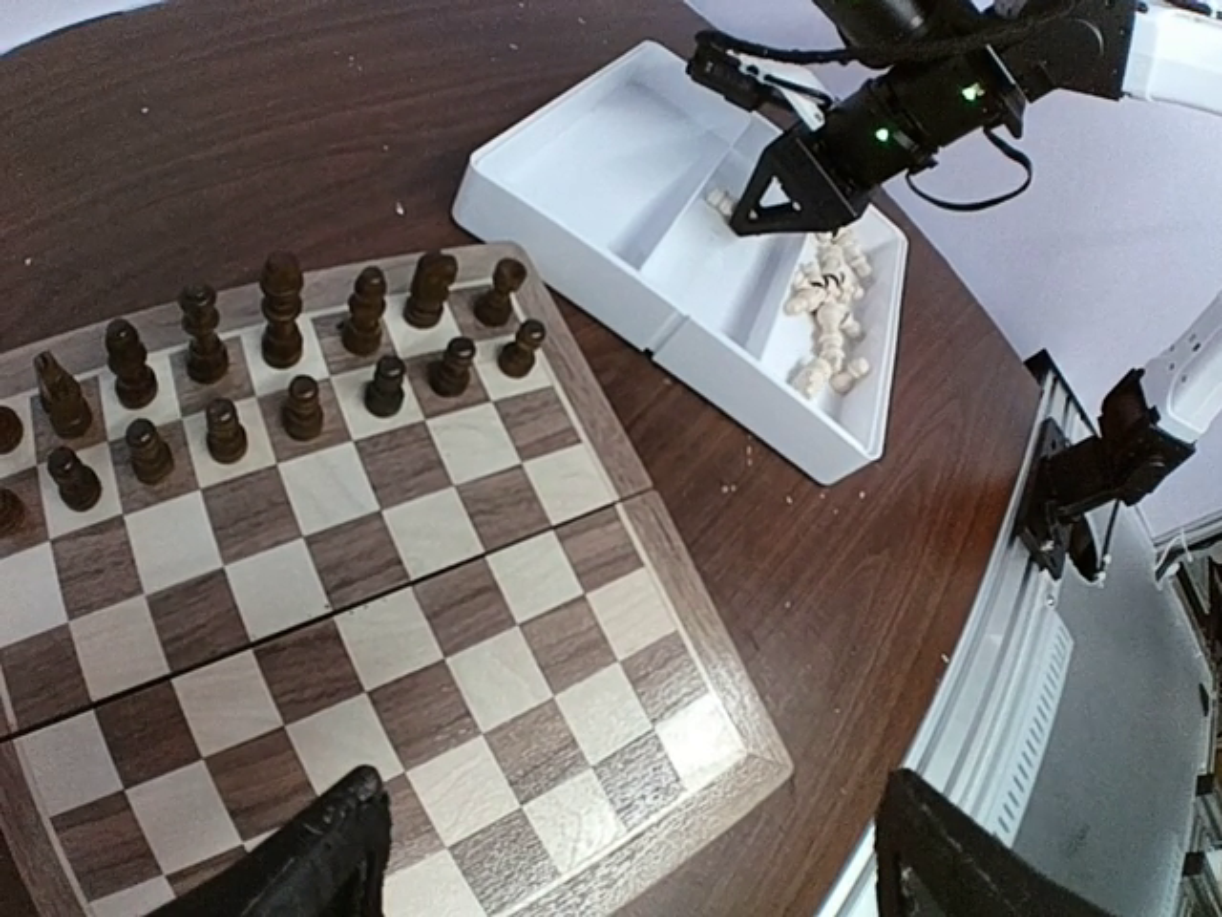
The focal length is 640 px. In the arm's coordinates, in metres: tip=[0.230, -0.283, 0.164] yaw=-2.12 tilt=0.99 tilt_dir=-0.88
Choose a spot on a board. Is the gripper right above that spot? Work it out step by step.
Board: pixel (447, 593)
Going straight down, the gripper lands at: (468, 794)
Offset right in the image: about -0.014 m
Offset up in the image: about 0.070 m
Image right, in the arm's axes = (cos(yaw), sin(yaw)) = (cos(-2.12), sin(-2.12)) = (-0.522, -0.853)
Image up, in the arm's axes = (-sin(yaw), cos(yaw)) = (0.853, -0.522)
Move = offset right * image right + offset up * image up = -0.014 * (-0.522, -0.853) + 0.070 * (0.853, -0.522) = (0.067, -0.025) m
New position = tip + move = (0.230, -0.283) + (0.067, -0.025) = (0.297, -0.308) m
Length of the move = sqrt(0.067^2 + (-0.025)^2) = 0.072 m
Lined up (within 0.02 m)? 0.072 >= 0.02, so no
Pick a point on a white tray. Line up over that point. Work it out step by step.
White tray: pixel (600, 180)
Going straight down, the gripper lands at: (468, 794)
Offset right in the image: about 0.043 m
Offset up in the image: about 0.355 m
Image right, in the arm's axes = (cos(yaw), sin(yaw)) = (cos(-2.12), sin(-2.12)) = (-0.522, -0.853)
Image up, in the arm's axes = (-sin(yaw), cos(yaw)) = (0.853, -0.522)
Move = offset right * image right + offset up * image up = 0.043 * (-0.522, -0.853) + 0.355 * (0.853, -0.522) = (0.280, -0.222) m
New position = tip + move = (0.230, -0.283) + (0.280, -0.222) = (0.510, -0.505) m
Length of the move = sqrt(0.280^2 + (-0.222)^2) = 0.357 m
Already lined up (within 0.02 m)? 0.357 >= 0.02, so no
